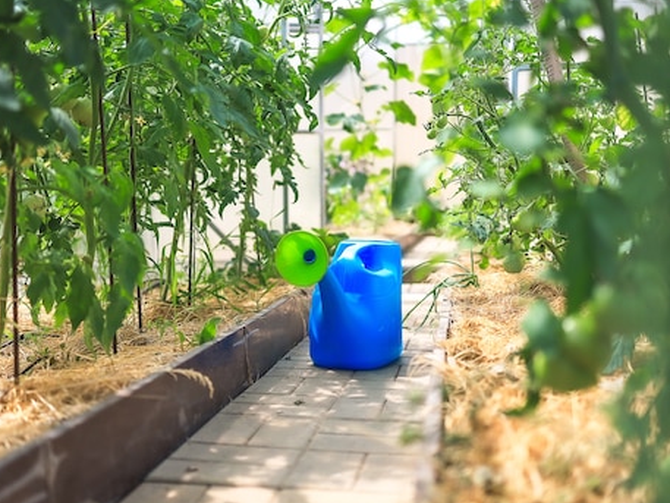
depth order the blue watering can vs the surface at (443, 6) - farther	The blue watering can.
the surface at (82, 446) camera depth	1.9 m.
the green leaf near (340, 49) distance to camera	1.7 m.
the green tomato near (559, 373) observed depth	1.6 m.
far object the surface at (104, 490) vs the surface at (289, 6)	The surface at (289, 6).
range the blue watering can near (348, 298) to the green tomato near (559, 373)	1.3 m.
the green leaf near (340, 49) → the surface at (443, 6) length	0.3 m.
